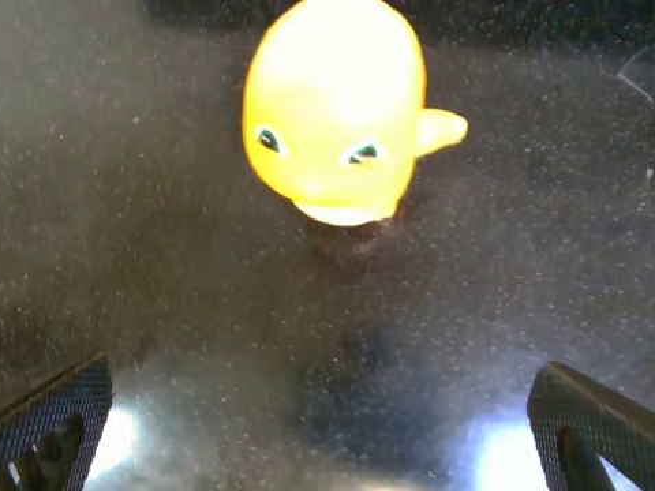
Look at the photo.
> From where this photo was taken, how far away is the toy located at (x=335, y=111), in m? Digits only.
0.128
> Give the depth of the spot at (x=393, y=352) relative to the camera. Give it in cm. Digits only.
24.2
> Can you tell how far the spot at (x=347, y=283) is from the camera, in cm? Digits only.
25.2
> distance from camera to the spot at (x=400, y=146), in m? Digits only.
0.141
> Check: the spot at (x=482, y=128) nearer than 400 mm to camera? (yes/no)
yes
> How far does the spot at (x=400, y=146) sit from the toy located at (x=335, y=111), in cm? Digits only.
2.6
